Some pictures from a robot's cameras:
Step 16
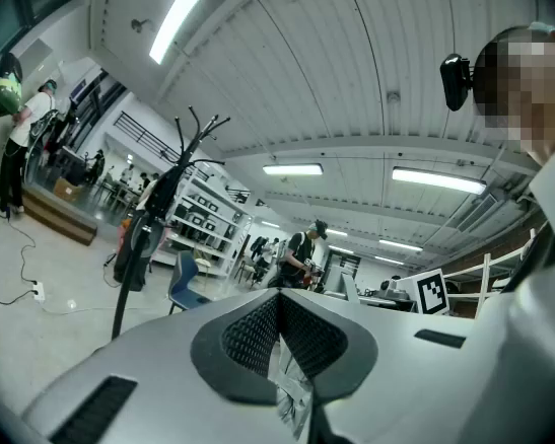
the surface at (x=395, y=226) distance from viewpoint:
11.2 ft
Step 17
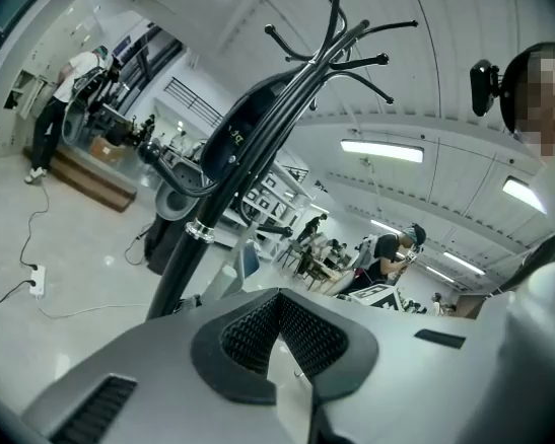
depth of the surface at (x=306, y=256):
12.2 ft
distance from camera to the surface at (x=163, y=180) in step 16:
2.3 ft
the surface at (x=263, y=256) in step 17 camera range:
11.6 ft
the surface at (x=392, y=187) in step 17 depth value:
8.8 ft
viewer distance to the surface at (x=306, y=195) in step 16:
12.9 ft
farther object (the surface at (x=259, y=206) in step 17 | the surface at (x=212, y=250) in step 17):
the surface at (x=259, y=206) in step 17
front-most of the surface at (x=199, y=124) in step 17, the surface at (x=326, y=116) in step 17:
the surface at (x=326, y=116) in step 17
